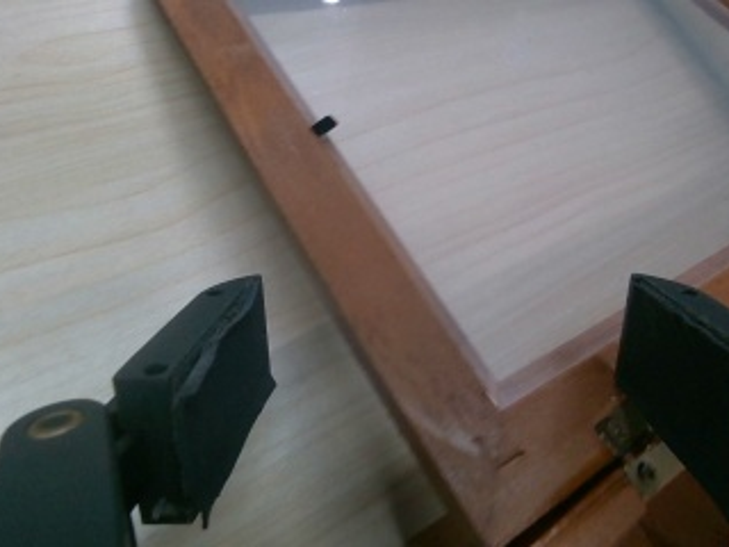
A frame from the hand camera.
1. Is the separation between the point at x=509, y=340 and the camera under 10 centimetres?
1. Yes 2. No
2
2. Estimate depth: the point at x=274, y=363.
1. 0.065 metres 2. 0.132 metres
2
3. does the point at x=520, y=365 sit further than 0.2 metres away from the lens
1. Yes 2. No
2
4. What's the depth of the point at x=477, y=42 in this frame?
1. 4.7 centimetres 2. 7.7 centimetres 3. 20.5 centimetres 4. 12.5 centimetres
3
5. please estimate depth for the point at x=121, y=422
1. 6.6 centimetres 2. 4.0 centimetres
1
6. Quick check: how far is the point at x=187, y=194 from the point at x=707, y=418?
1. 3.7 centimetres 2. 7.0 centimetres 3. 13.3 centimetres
3
